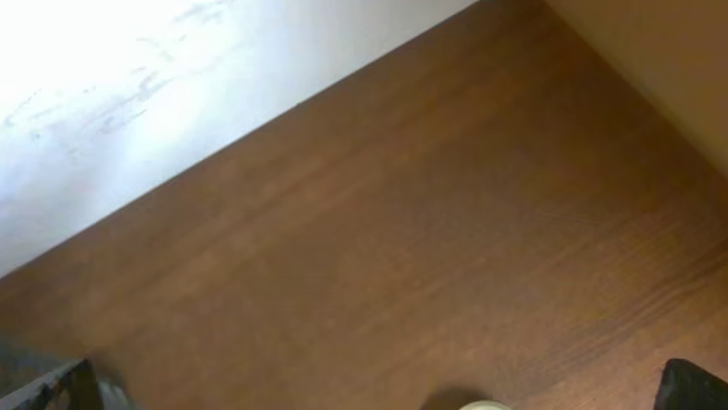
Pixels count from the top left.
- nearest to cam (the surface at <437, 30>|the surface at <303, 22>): the surface at <303, 22>
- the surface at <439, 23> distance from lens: 672mm
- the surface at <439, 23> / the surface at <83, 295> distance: 533mm
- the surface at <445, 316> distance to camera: 526mm
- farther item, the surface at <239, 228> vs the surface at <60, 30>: the surface at <239, 228>
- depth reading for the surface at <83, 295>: 621mm
